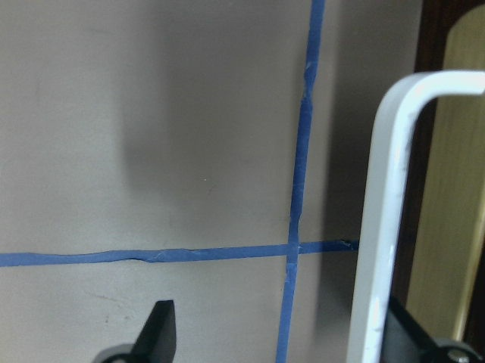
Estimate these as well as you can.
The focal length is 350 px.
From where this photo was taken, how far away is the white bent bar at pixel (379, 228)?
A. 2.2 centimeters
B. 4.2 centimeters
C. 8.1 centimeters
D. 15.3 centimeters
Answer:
D. 15.3 centimeters
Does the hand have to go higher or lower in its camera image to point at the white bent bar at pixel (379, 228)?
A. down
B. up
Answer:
B. up
